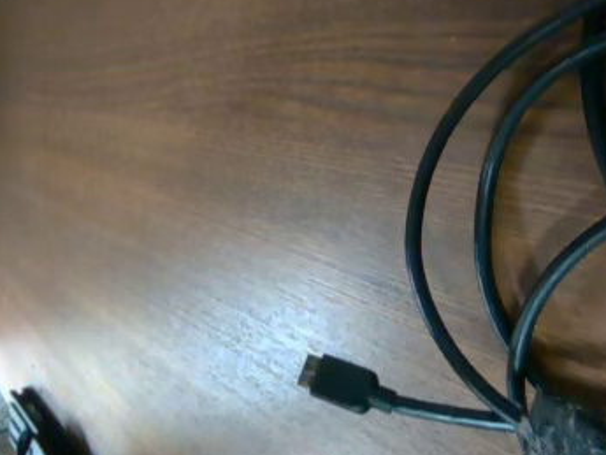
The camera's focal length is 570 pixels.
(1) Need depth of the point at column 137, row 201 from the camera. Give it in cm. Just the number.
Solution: 40.8
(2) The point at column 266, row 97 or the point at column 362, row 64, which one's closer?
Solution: point at column 362, row 64
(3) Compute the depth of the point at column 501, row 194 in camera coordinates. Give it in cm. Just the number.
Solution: 20.6
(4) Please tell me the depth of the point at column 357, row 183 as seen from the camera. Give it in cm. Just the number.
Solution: 25.4
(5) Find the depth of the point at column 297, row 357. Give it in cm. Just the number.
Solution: 28.8
